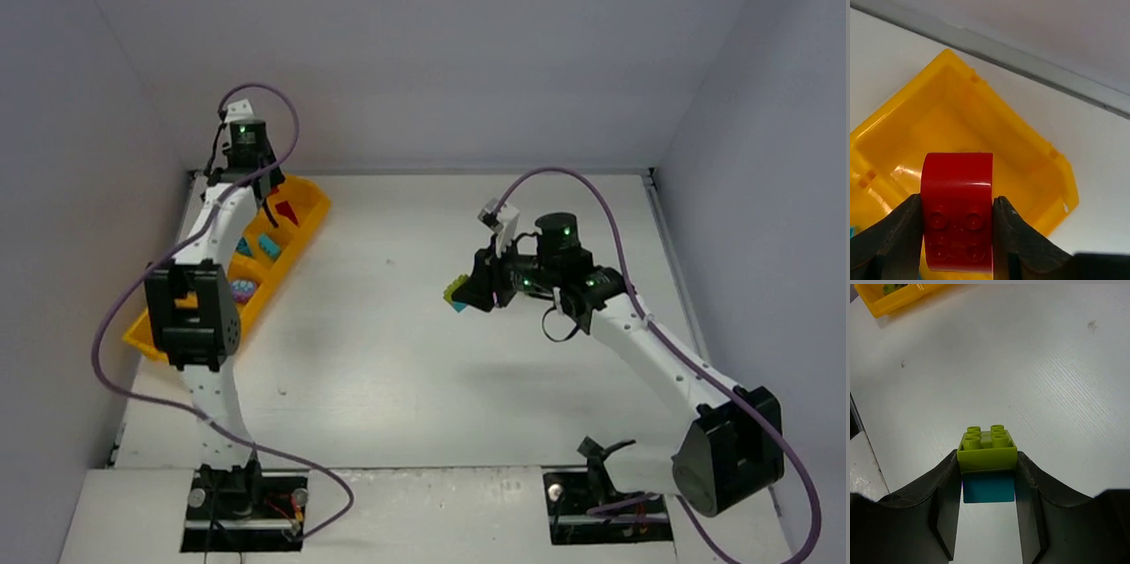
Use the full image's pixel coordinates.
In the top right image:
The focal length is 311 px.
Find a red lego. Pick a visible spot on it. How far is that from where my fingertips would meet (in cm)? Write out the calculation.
Where the fingertips would meet: at (954, 202), depth: about 14.9 cm
Red lego: at (957, 210), depth: about 13.3 cm
Ahead = object depth - fingertip depth = 13.3 - 14.9 = -1.6 cm
Right of the fingertips: about 0.2 cm
Down from the fingertips: about 0.2 cm
Total distance = sqrt(ahead^2 + right^2 + down^2) = sqrt((-1.6)^2 + 0.2^2 + 0.2^2) = 1.6 cm
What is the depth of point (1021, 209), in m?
0.309
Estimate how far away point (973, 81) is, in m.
0.252
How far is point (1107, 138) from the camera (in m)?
0.334
